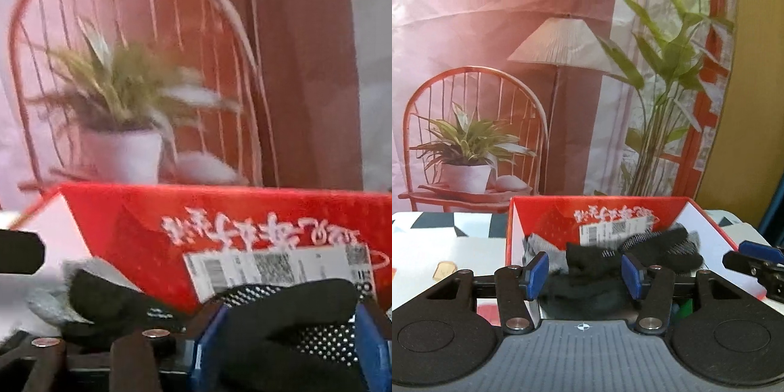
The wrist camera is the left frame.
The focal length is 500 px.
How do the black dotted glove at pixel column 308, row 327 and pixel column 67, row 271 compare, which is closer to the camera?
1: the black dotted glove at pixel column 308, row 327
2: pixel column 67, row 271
1
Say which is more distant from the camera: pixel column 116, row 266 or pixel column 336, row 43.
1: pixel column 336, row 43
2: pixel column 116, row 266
1
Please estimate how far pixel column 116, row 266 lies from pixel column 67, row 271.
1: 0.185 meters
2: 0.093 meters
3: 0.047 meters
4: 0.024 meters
3
